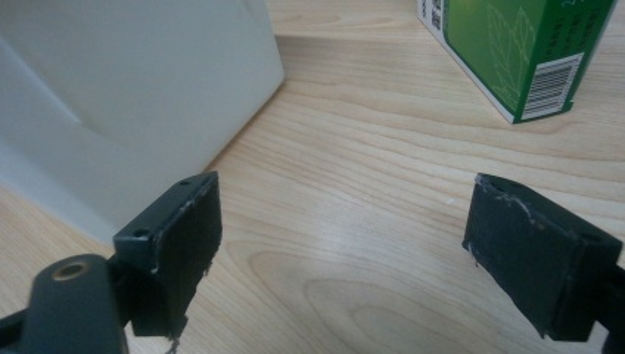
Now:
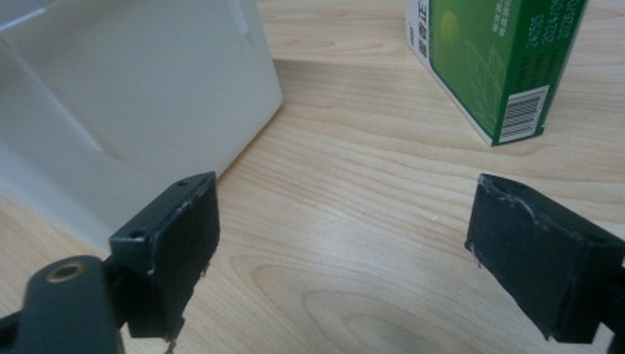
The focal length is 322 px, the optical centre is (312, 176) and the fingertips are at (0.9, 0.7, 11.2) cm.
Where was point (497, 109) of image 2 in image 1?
[522, 81]
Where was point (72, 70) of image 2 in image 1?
[45, 30]
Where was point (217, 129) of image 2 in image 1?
[213, 105]
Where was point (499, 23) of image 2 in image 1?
out of view
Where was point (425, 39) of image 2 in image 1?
[439, 9]
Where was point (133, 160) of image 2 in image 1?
[119, 136]
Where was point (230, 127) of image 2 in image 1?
[227, 104]
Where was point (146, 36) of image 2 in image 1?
out of view
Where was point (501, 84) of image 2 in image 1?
[529, 52]
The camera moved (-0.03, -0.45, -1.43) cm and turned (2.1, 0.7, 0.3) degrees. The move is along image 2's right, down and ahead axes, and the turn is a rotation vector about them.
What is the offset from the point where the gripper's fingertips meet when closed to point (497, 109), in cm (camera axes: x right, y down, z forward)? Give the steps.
Match in image 1: (522, 81)
Lens distortion: small
With the camera's turn undone = (522, 81) rotated by (-2.1, -0.7, -0.3) degrees = (514, 93)
Shift in x = 514 - 497 = 17 px
Pixels from centre = 514 - 312 = 202 px
Depth = (focal length × move right - pixels from centre × move ahead) / shift = (322 × (-0.03) - 202 × (-1.43)) / 17 = (-9.66 - (-288.86)) / 17 = 279.2 / 17 = 16.4 cm
Right of the camera = (x - centre x) × depth / focal length = (497 - 312) × 16.4 / 322 = 9.4 cm
Down from the camera = (y - centre y) × depth / focal length = (109 - 176) × 16.4 / 322 = -3.4 cm
From the fingertips = (right, down, depth) - fingertips = (9.4, -3.4, 16.4) - (0.9, 0.7, 11.2) = (8.5, -4.1, 5.2) cm
Between the fingers? no
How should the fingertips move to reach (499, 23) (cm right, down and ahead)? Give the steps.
Match in image 1: out of view, so can't triangulate
Estimated depth ≈ 14.1 cm
Right of the camera = (x - centre x) × depth / focal length = (499 - 312) × 14.1 / 322 = 8.2 cm
Down from the camera = (y - centre y) × depth / focal length = (23 - 176) × 14.1 / 322 = -6.7 cm
From the fingertips = (right, down, depth) - fingertips = (8.2, -6.7, 14.1) - (0.9, 0.7, 11.2) = (7.3, -7.4, 2.9) cm
Between the fingers? no
